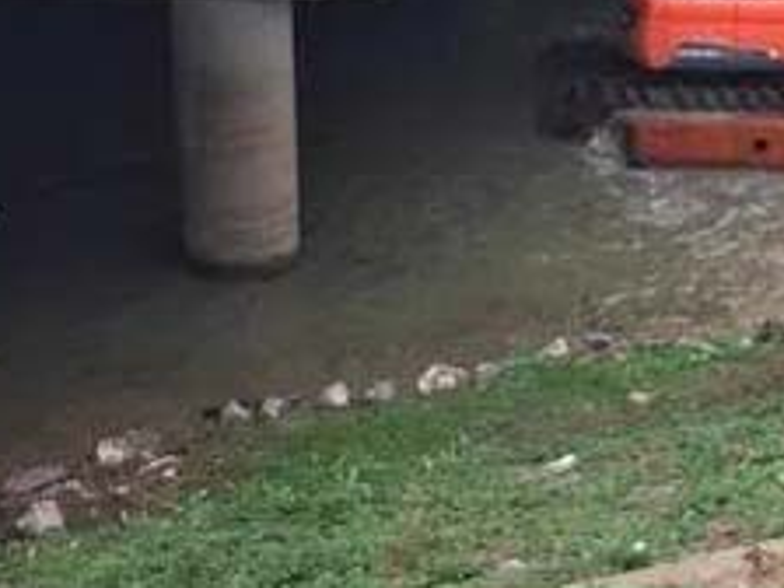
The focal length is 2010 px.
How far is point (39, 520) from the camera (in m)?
12.09
